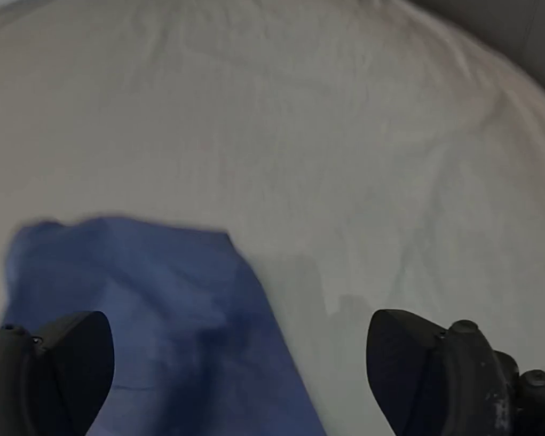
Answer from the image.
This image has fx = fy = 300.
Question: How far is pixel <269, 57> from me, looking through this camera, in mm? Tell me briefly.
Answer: Seen from the camera, pixel <269, 57> lies at a depth of 315 millimeters.

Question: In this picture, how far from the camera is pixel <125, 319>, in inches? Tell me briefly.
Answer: Pixel <125, 319> lies at roughly 6.8 inches from the camera.

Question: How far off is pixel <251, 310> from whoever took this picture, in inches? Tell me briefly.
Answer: The range from the camera to pixel <251, 310> is 6.3 inches.

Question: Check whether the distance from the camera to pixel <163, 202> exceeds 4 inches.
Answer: yes

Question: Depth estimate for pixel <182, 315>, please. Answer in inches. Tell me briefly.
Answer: Pixel <182, 315> is at a depth of 7.0 inches.

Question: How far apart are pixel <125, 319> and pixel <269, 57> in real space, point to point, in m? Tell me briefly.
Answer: Straight-line distance, pixel <125, 319> to pixel <269, 57>: 0.303 meters.

